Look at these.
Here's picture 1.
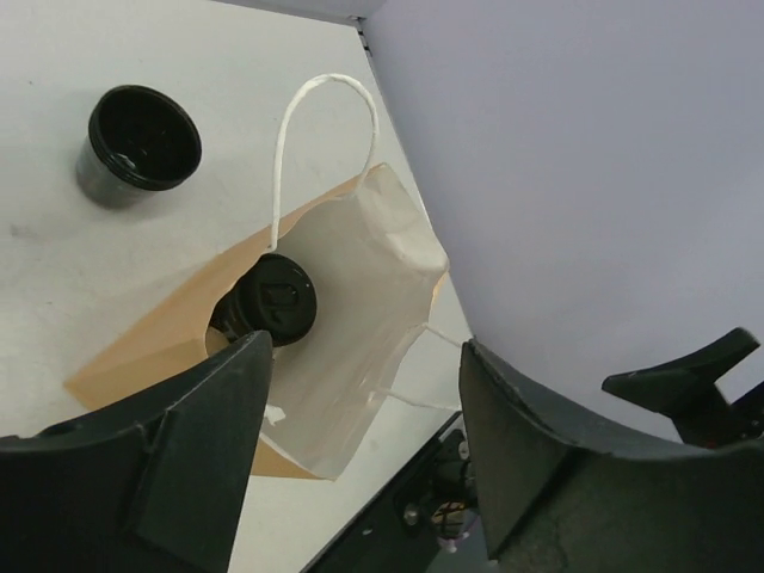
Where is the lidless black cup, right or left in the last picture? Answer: left
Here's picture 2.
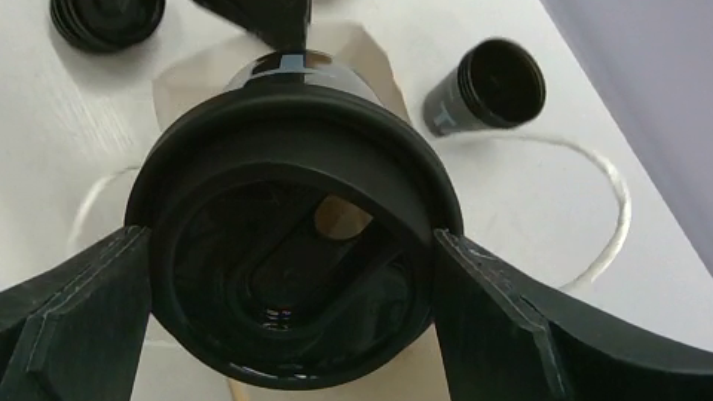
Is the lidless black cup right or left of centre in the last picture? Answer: right
